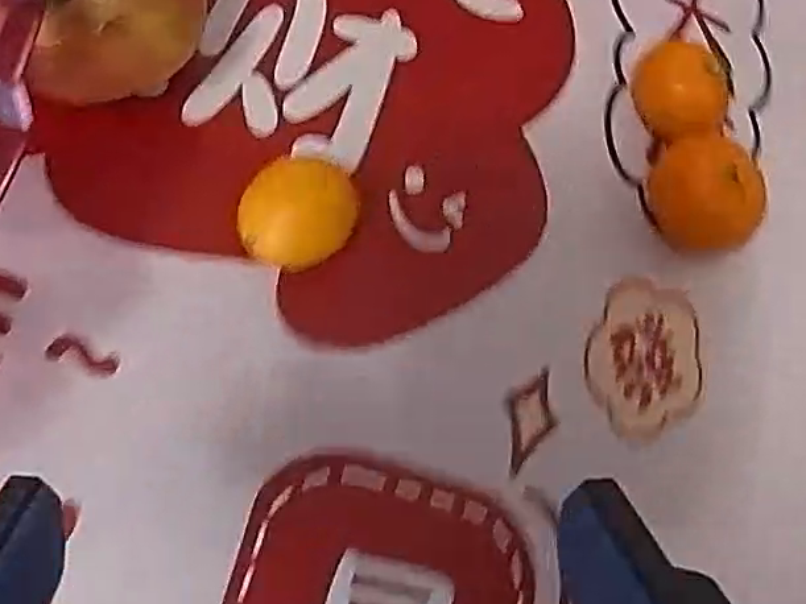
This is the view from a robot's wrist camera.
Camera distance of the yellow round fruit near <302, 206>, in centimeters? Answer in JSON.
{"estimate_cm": 22.7}
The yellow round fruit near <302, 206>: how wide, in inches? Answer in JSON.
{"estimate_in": 1.3}
